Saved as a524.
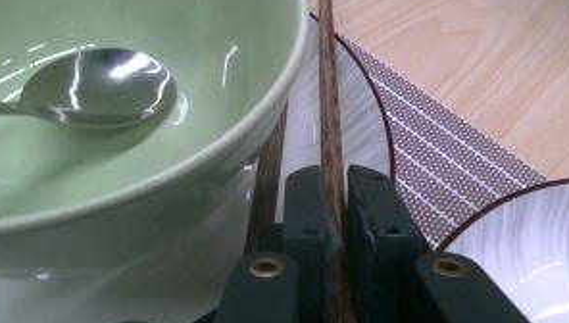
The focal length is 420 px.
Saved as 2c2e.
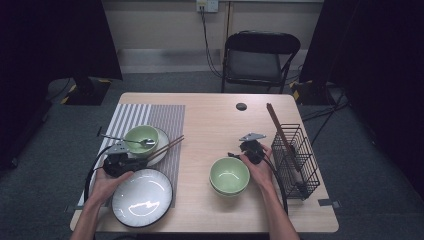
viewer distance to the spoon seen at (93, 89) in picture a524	14.4 centimetres
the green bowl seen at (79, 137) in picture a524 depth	15.5 centimetres
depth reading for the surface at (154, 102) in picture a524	15.1 centimetres
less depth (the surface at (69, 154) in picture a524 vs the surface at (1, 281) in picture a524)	the surface at (1, 281) in picture a524
